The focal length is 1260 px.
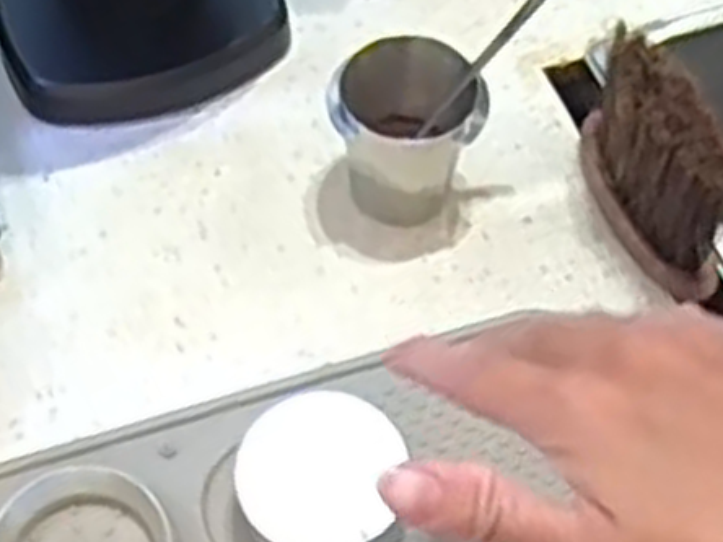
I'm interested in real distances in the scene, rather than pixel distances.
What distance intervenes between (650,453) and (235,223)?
0.959 ft

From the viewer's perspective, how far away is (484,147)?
0.581 m

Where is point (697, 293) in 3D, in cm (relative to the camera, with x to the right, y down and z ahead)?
(13.9, 0.9, 53.8)

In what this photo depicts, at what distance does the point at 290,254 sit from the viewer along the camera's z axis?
21.70 inches

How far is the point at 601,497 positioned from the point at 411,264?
0.261 meters

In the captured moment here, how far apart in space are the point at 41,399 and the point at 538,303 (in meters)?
0.211

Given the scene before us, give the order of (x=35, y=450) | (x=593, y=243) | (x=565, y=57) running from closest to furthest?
(x=35, y=450) < (x=593, y=243) < (x=565, y=57)

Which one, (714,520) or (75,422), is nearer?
(714,520)

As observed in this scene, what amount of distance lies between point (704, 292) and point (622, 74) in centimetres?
9.8

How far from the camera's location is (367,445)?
466 mm

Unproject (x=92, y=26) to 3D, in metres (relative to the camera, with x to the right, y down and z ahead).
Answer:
(-0.129, -0.117, 0.594)

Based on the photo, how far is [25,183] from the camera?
1.856 feet

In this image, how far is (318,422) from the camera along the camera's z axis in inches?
18.35

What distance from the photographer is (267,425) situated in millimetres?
463

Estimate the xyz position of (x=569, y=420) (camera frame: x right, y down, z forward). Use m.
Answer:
(0.050, 0.036, 0.313)

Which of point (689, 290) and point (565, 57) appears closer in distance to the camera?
point (689, 290)

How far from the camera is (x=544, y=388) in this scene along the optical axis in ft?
1.061

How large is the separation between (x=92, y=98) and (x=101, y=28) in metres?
0.039

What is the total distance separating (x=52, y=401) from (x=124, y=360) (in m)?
0.034

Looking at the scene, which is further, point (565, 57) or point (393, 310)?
point (565, 57)

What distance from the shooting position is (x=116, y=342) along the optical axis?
0.526 m

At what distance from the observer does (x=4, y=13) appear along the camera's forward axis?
58.9 cm

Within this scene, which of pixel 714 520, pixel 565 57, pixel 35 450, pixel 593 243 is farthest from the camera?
pixel 565 57
